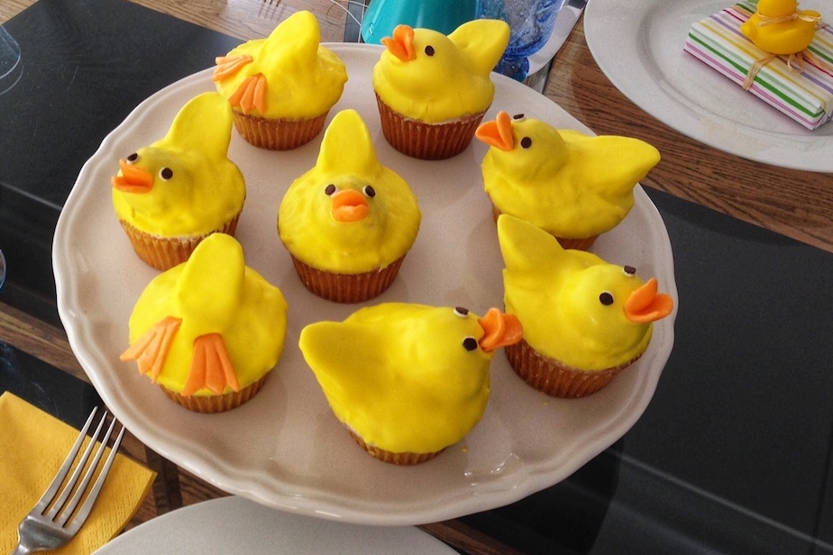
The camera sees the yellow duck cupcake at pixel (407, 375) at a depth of 547 mm.
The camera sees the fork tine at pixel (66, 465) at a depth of 582 mm.
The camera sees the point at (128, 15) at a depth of 844 mm.
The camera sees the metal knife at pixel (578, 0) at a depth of 882 mm.
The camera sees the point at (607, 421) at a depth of 580 mm.
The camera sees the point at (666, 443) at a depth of 615 mm.
